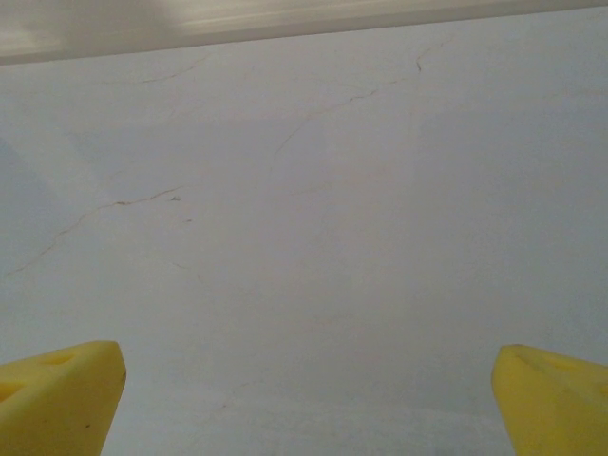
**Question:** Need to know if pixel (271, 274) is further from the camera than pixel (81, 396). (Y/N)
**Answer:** Y

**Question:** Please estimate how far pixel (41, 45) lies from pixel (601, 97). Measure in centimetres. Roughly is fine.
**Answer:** 59 centimeters

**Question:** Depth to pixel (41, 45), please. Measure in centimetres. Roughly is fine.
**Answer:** 46 centimeters

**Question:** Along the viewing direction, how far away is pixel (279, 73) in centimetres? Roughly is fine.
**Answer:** 34 centimeters

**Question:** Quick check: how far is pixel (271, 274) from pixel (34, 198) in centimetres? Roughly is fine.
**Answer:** 21 centimeters

